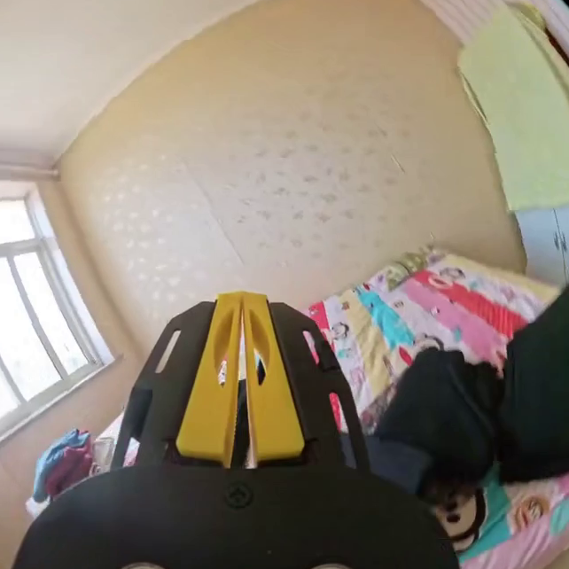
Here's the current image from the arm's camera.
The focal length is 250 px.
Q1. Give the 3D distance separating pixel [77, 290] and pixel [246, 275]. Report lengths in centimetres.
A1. About 175 cm.

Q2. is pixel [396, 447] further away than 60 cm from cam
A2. No.

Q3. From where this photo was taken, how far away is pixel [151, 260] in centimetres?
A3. About 213 cm.

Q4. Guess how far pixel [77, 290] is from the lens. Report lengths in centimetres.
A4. About 193 cm.

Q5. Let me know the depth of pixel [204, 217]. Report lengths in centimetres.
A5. About 200 cm.

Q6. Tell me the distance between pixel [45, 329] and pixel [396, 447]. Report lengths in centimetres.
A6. About 279 cm.

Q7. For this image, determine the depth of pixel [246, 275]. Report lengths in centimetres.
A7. About 207 cm.

